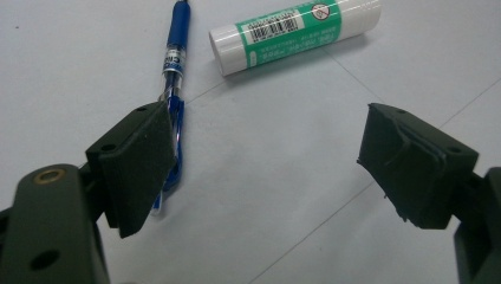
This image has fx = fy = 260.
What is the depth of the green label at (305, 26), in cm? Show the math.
True span ≈ 5.7 cm
Endpoints: (243, 45), (341, 16)
Span in pixels = √((341 - 243)² + (45 - 16)²) = 102 px
Distance = focal length × true span / span in pixels = 260 × 5.7 / 102 = 14.5 cm
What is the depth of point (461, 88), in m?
0.141
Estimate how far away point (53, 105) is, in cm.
14.8
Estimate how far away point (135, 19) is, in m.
0.176
